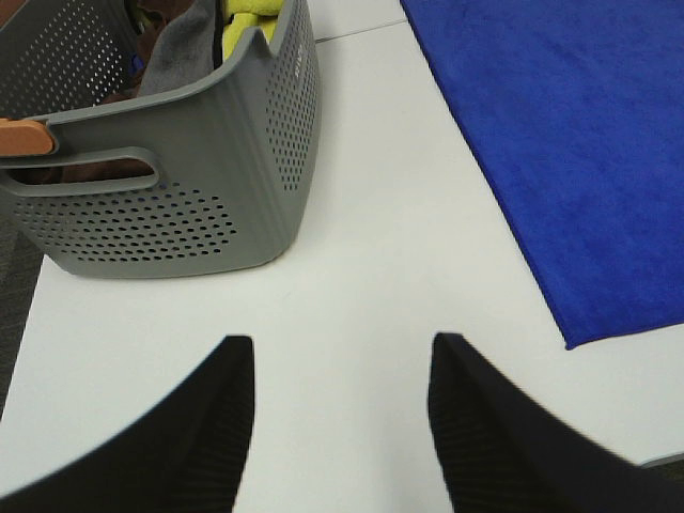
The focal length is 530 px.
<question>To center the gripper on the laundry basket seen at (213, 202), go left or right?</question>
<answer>left</answer>
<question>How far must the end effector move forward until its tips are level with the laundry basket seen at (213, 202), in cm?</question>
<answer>approx. 27.9 cm</answer>
